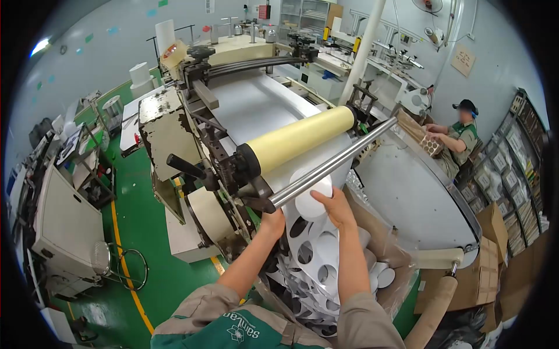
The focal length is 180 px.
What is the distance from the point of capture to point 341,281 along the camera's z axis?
1.102 feet

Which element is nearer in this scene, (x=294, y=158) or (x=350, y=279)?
(x=350, y=279)

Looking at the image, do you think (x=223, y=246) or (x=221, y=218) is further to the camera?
(x=223, y=246)

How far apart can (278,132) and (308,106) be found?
0.290 m

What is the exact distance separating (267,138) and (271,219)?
18.4cm

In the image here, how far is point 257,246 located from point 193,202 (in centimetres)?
19.0

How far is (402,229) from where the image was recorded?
713mm

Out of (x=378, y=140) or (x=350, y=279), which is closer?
(x=350, y=279)

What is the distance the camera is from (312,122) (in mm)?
482

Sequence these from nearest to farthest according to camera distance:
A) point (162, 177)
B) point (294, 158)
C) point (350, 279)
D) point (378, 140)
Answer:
point (350, 279) → point (294, 158) → point (162, 177) → point (378, 140)

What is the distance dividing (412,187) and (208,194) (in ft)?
2.559

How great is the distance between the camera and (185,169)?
315mm

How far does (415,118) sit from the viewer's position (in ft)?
4.614

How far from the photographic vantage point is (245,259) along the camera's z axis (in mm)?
345

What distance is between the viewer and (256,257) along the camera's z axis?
356mm

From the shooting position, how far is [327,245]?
0.654 meters

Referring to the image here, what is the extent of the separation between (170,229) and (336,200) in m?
1.080

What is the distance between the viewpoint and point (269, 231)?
0.377 metres

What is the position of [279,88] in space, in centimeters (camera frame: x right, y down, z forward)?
(-0.6, -37.2, 70.1)

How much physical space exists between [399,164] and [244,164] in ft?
2.111

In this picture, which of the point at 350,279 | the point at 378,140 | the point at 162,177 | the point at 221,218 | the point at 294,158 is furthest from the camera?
the point at 378,140

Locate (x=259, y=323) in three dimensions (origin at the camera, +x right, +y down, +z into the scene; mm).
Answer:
(-35, 245, 222)

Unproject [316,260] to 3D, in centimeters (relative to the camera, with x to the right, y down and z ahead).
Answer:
(13.1, 31.0, 59.4)
